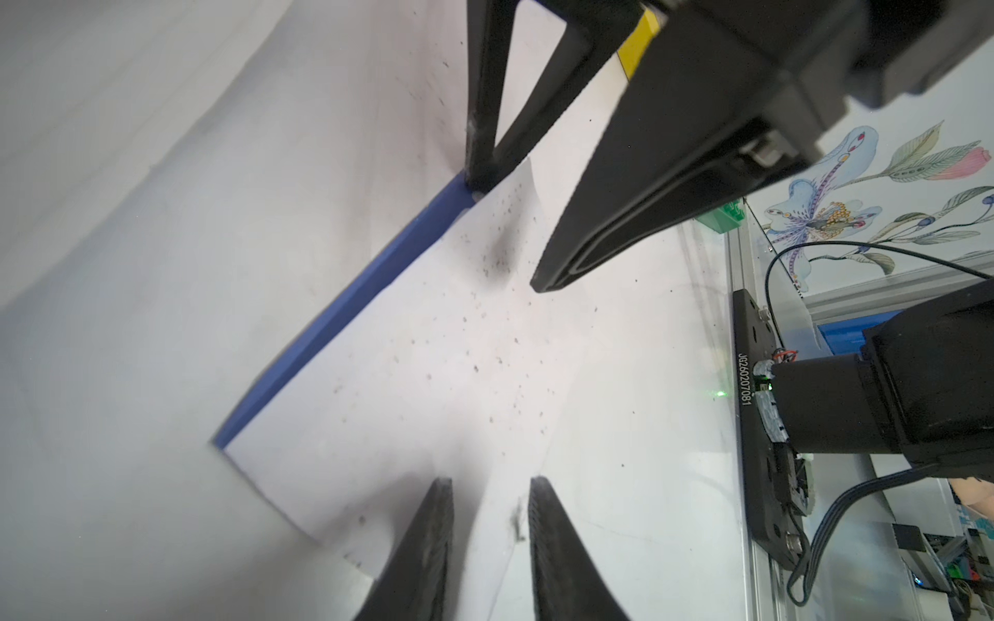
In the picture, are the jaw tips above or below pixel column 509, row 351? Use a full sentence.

The jaw tips appear below pixel column 509, row 351 in the picture.

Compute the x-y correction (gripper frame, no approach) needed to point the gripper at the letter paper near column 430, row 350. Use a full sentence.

It's 20 millimeters to the left and 26 millimeters up in the gripper's frame.

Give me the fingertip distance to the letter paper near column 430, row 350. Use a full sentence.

Measured at the fingertips, my distance to the letter paper near column 430, row 350 is 44 millimeters.

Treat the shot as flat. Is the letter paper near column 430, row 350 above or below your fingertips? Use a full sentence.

The letter paper near column 430, row 350 appears above the fingertips in the shot.

